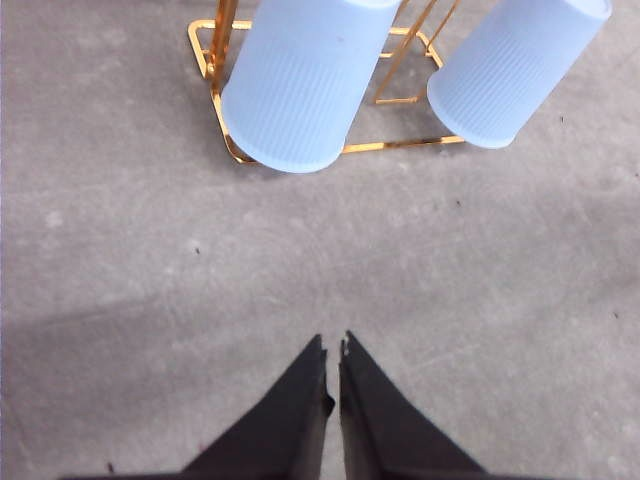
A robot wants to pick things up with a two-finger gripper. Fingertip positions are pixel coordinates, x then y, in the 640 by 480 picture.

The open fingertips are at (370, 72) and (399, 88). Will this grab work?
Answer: Yes

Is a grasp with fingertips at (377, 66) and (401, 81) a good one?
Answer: Yes

